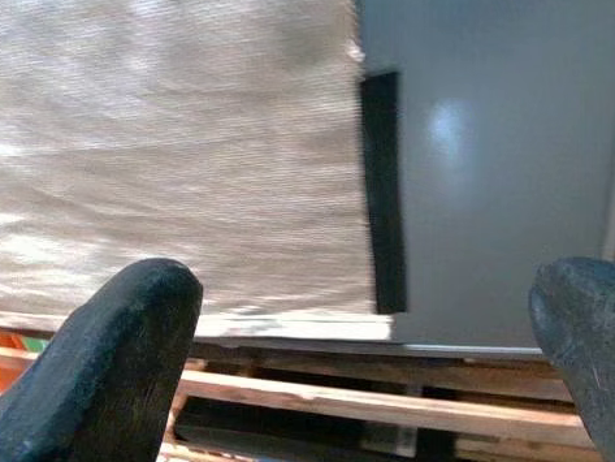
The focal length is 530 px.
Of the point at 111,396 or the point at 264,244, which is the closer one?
the point at 111,396

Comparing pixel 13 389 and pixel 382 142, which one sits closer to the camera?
pixel 13 389

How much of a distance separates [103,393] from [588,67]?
0.182 meters

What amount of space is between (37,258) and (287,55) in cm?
21.2

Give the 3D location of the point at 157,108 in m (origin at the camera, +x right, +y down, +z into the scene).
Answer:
(-0.065, -0.053, 0.230)

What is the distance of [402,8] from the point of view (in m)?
0.180

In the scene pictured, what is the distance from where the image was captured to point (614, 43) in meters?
0.170

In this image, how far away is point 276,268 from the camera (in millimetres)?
267

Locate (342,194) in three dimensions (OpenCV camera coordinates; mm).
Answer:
(16, -16, 231)

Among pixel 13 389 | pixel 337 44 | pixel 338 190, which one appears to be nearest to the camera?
pixel 13 389

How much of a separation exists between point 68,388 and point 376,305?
21.2cm

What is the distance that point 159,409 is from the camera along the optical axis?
8.3cm

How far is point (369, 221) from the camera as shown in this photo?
9.23 inches

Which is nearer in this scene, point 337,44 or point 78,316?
point 78,316

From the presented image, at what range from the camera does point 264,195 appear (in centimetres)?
24.2

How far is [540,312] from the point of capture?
0.099m

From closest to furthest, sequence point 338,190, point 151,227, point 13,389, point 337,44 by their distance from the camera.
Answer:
point 13,389
point 337,44
point 338,190
point 151,227

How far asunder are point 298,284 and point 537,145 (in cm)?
13.1

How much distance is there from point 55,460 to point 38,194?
263mm

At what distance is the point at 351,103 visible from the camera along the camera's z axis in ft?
0.670

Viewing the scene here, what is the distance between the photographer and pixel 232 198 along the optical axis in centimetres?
24.8

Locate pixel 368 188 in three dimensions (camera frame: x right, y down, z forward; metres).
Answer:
(0.026, -0.018, 0.225)

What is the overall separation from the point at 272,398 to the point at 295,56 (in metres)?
0.198
